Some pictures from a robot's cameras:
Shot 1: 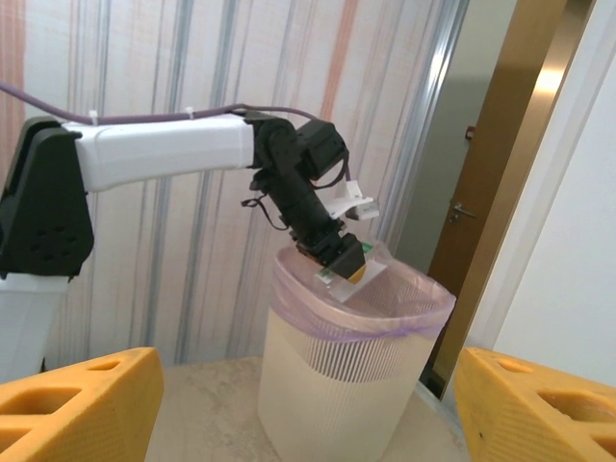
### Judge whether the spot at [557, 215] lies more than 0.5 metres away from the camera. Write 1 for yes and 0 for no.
1

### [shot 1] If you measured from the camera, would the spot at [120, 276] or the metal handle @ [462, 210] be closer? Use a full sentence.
Between the spot at [120, 276] and the metal handle @ [462, 210], the one closer to the camera is the spot at [120, 276].

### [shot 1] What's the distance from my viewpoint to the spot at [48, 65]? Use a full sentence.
The photo places the spot at [48, 65] at a depth of 0.557 metres.

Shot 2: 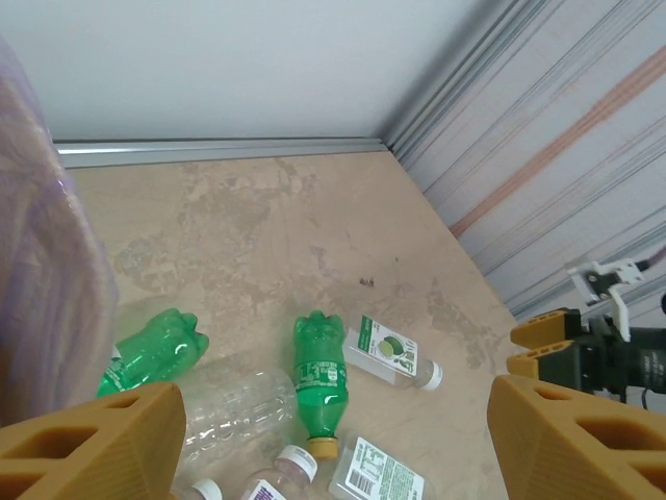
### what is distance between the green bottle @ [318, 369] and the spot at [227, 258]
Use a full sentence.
The vector from the green bottle @ [318, 369] to the spot at [227, 258] has a length of 0.192 metres.

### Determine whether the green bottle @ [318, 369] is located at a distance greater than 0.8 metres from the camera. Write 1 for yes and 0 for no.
0

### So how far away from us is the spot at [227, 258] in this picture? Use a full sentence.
Along the camera's viewing axis, the spot at [227, 258] is 0.534 metres out.

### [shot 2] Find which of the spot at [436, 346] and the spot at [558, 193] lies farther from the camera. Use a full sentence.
Of the spot at [436, 346] and the spot at [558, 193], the one with the larger depth is the spot at [558, 193].

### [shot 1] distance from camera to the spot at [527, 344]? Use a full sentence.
The spot at [527, 344] appears at a camera distance of 0.730 metres.

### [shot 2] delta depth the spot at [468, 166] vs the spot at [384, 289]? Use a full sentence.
The extra depth of the spot at [468, 166] over the spot at [384, 289] is 0.235 metres.

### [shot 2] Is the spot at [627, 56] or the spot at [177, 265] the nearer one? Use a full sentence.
Depth-wise, of the spot at [627, 56] and the spot at [177, 265], the nearer is the spot at [177, 265].

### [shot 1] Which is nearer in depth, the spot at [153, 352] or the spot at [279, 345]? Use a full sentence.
Out of the spot at [153, 352] and the spot at [279, 345], closest to the camera is the spot at [153, 352].

